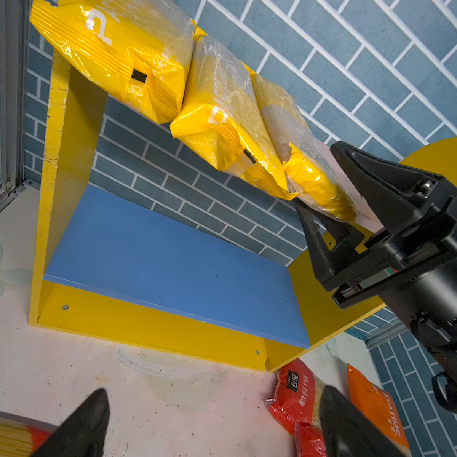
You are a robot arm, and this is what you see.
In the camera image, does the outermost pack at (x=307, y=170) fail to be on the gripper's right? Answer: no
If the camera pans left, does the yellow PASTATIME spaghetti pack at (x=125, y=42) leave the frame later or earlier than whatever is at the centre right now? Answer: later
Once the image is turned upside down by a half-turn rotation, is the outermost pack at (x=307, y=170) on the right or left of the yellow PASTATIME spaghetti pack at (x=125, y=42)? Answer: left
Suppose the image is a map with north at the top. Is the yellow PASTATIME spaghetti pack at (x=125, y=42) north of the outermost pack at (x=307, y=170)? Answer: yes
